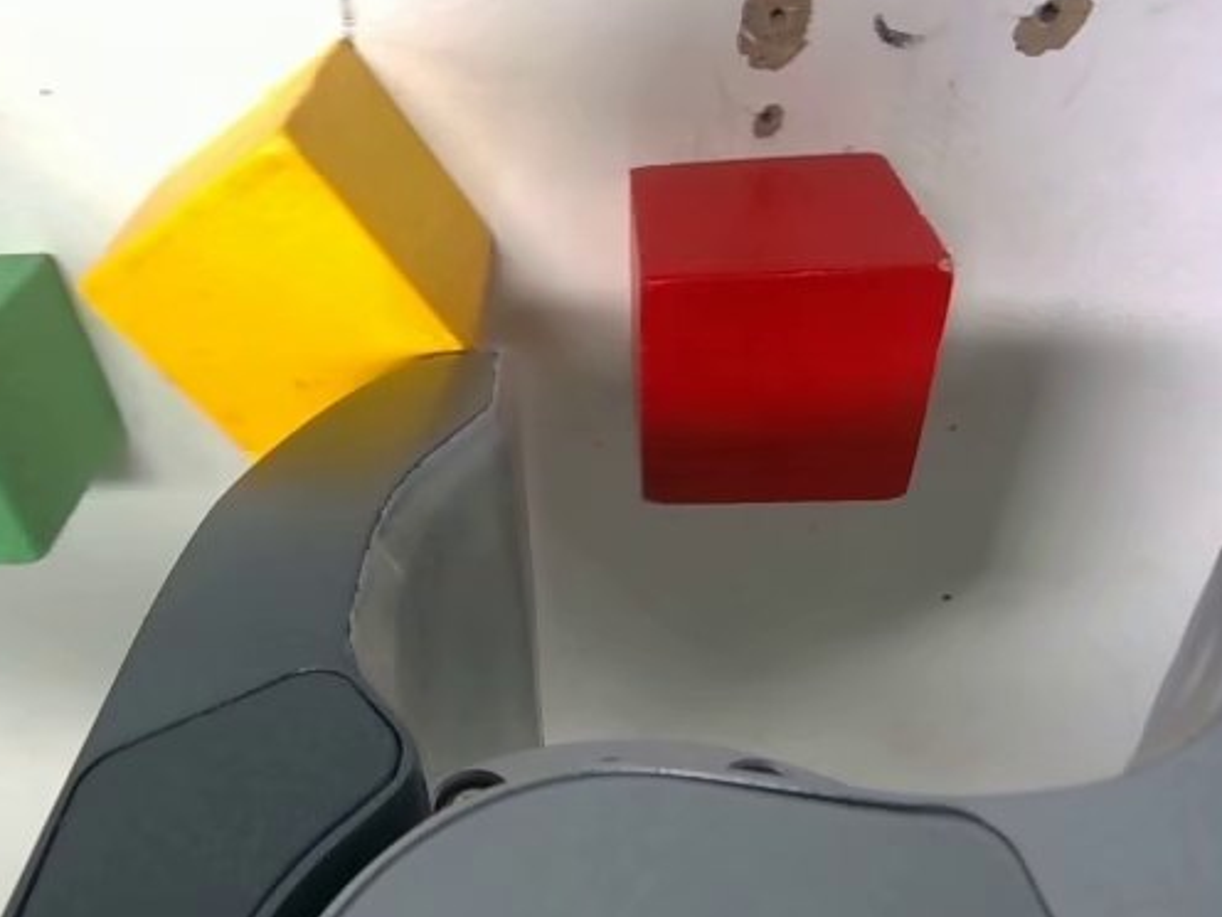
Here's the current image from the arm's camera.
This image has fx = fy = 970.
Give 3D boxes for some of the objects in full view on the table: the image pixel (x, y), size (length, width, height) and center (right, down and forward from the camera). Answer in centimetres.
1. red cube: [792, 311]; [3.9, 3.8, 4.1]; [2.3, -2.2, 15.2] cm

